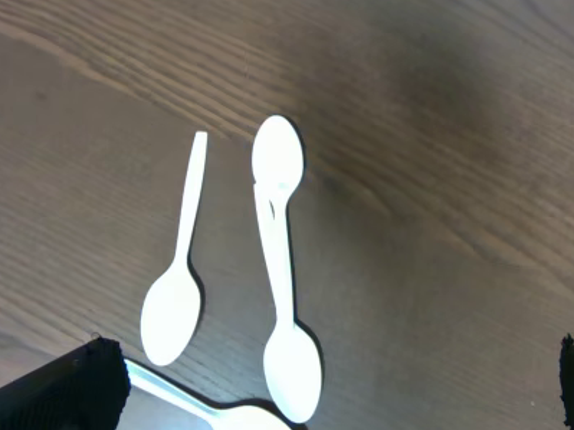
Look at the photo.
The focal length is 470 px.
[INFO] the white spoon at x=170, y=309 along-axis offset from fingertips: 186 millimeters
[INFO] L/R of the white spoon at x=170, y=309 w.r.t. gripper: Left
